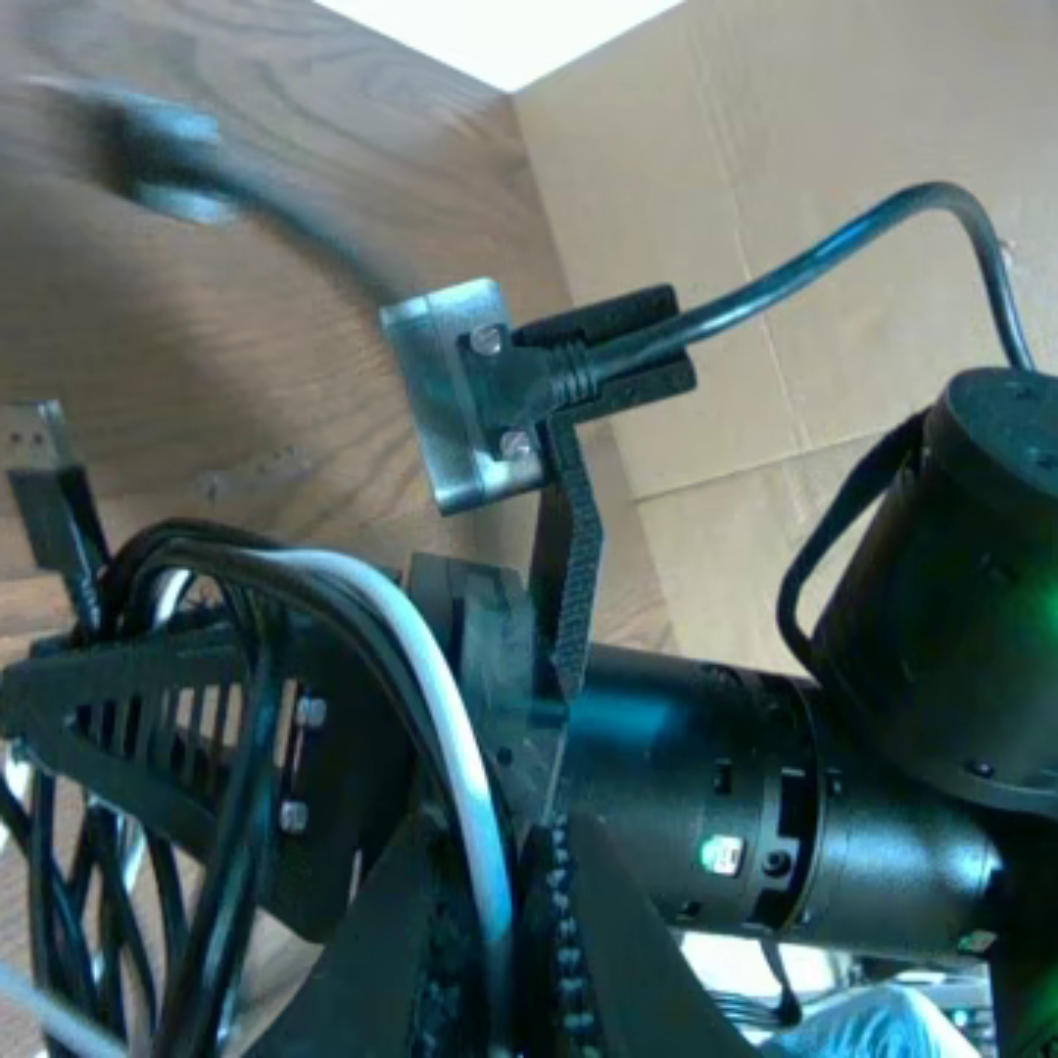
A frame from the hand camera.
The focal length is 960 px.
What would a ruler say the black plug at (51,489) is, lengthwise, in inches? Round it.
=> About 2 inches
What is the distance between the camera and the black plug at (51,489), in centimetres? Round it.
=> About 18 centimetres
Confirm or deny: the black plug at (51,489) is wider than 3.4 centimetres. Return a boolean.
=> False
